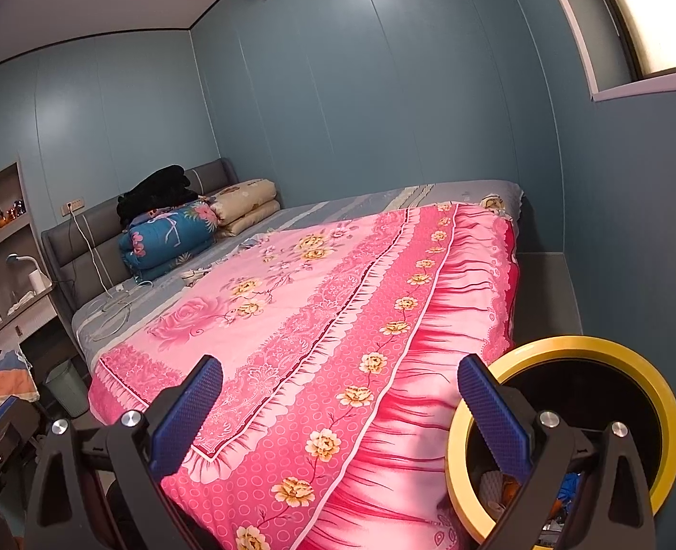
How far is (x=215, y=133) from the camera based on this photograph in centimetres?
243.9

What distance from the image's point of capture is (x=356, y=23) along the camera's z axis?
134.9 cm

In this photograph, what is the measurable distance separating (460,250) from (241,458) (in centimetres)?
66.0

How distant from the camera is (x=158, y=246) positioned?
1.45 metres

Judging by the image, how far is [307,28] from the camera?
150.9 centimetres

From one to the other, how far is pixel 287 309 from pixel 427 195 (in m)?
1.02

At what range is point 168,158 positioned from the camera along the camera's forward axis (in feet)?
6.85

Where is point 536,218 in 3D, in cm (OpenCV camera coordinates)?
(115.6, -32.6, 140.7)

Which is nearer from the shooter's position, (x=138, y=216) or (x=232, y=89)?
(x=138, y=216)

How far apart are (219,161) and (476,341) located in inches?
106.51

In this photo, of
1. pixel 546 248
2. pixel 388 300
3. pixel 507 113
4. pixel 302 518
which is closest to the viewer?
pixel 302 518

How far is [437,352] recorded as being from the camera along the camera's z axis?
0.44m

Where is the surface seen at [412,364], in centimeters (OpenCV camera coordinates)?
(11.5, 13.8, 43.0)

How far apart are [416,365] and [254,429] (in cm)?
26.7

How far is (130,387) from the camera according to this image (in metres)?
0.55

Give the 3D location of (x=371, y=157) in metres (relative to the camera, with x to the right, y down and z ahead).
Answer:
(0.216, -0.771, 1.810)

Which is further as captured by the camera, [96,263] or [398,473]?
[96,263]

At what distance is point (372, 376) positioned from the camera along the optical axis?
44.6 cm

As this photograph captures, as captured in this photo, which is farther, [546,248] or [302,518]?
[546,248]

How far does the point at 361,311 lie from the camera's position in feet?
2.06

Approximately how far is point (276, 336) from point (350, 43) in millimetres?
1825

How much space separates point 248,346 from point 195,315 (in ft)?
1.13

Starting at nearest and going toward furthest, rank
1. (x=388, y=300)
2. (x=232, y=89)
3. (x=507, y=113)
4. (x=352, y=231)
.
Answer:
(x=388, y=300) < (x=352, y=231) < (x=507, y=113) < (x=232, y=89)
